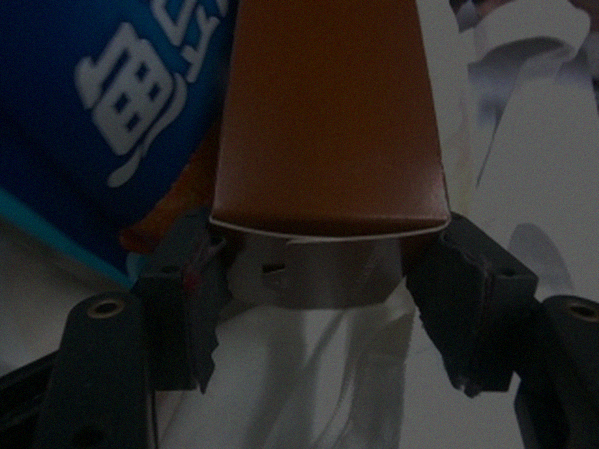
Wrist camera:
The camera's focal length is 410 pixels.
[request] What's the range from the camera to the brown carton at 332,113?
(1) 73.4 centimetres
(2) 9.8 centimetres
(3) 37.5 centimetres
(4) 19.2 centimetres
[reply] (2) 9.8 centimetres
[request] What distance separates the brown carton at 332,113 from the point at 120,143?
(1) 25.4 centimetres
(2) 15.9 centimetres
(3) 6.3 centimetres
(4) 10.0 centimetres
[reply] (3) 6.3 centimetres
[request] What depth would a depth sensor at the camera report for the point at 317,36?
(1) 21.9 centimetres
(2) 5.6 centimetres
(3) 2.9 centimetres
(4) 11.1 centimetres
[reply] (4) 11.1 centimetres
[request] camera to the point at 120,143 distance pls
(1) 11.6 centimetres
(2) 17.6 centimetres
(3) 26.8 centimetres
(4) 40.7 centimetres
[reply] (1) 11.6 centimetres
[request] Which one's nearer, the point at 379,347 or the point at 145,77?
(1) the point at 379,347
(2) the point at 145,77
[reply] (2) the point at 145,77
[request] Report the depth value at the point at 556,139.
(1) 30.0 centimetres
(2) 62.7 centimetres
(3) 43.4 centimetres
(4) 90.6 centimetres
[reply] (1) 30.0 centimetres
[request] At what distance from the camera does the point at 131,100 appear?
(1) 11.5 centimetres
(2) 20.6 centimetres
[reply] (1) 11.5 centimetres
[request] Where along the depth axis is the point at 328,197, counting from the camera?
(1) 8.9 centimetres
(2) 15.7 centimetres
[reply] (1) 8.9 centimetres
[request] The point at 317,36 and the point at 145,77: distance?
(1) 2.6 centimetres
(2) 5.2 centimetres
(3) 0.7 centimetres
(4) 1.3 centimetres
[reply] (2) 5.2 centimetres
